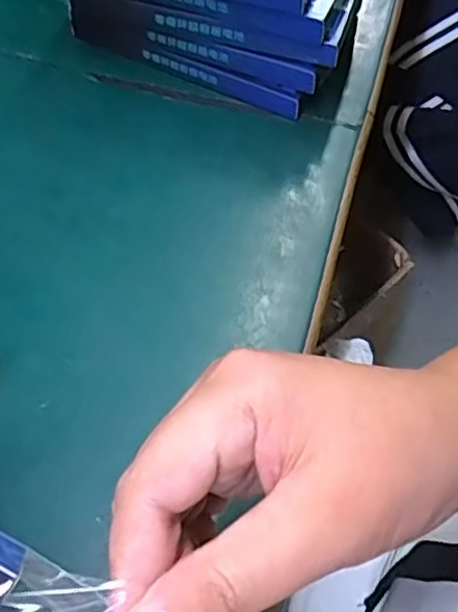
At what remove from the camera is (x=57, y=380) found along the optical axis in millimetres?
315

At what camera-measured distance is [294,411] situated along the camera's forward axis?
0.181 meters

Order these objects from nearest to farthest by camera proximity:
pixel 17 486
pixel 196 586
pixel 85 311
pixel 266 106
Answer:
pixel 196 586 → pixel 17 486 → pixel 85 311 → pixel 266 106

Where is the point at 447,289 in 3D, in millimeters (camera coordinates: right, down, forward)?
(391, -30, 1182)

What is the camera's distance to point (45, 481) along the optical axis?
288 millimetres

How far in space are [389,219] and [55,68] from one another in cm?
79.4

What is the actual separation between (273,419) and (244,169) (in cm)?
23.3

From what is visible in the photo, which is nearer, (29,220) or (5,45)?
(29,220)

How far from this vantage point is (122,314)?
0.333 m

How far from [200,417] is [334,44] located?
0.262m

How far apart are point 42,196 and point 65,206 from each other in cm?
1.7

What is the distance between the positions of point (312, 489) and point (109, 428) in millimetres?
150

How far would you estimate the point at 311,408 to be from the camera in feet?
0.598

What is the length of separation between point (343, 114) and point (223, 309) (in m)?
0.157

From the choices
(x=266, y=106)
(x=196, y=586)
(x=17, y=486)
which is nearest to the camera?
(x=196, y=586)

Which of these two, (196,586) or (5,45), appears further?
(5,45)

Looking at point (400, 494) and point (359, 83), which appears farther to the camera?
point (359, 83)

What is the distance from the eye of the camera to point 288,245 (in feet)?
1.161

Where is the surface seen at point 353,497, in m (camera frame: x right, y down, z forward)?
(0.032, 0.049, 0.175)

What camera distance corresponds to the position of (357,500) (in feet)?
0.574

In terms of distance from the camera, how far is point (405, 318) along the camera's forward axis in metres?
1.195

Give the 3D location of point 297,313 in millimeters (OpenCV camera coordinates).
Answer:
(34, 4, 333)

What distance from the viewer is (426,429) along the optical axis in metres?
0.187
